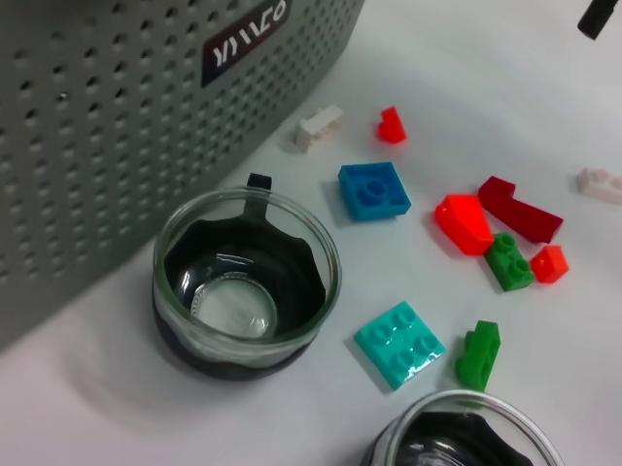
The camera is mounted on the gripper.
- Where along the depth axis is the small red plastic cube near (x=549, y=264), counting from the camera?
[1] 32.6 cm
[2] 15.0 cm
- 1
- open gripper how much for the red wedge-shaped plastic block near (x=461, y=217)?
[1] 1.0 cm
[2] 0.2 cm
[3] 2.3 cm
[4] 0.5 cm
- 3
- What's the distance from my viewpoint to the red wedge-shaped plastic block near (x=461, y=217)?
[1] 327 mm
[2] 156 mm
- 1
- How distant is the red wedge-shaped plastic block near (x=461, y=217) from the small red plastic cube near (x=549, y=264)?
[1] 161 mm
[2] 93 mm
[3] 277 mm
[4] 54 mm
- 4
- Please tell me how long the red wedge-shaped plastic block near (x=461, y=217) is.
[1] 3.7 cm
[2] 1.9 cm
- 1
